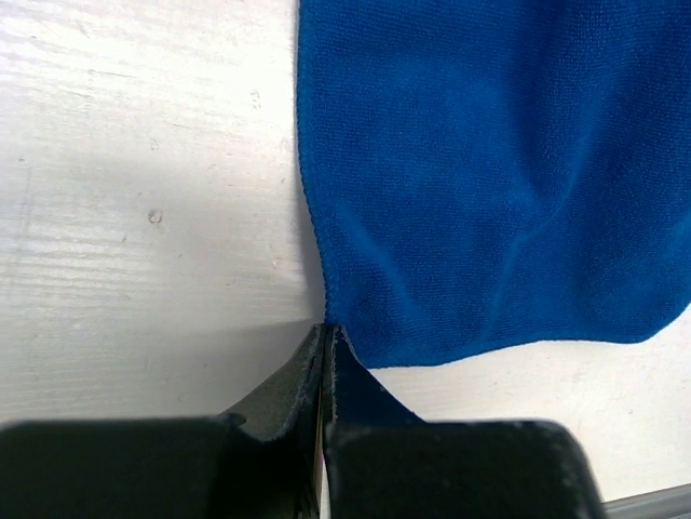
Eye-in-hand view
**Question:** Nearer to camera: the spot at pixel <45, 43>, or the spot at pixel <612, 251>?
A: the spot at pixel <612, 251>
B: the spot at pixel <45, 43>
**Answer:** B: the spot at pixel <45, 43>

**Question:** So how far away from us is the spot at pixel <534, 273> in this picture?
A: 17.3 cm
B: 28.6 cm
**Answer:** A: 17.3 cm

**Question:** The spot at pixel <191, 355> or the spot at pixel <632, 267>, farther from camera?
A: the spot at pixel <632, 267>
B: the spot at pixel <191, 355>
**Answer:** A: the spot at pixel <632, 267>

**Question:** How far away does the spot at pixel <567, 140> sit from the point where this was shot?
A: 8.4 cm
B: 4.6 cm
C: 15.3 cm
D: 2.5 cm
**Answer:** C: 15.3 cm

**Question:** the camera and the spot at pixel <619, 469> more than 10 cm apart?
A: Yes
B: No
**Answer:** A: Yes

